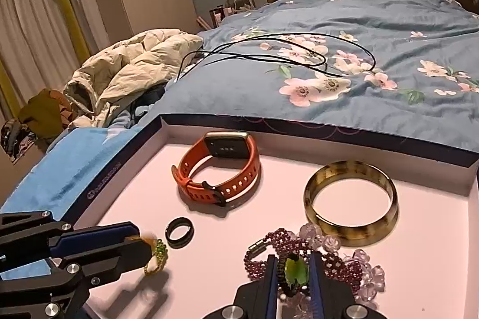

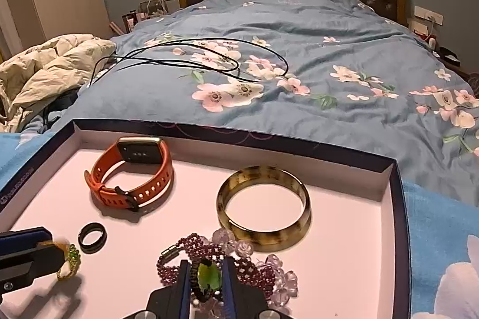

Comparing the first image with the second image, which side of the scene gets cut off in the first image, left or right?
right
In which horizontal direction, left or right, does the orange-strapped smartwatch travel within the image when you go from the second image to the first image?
right
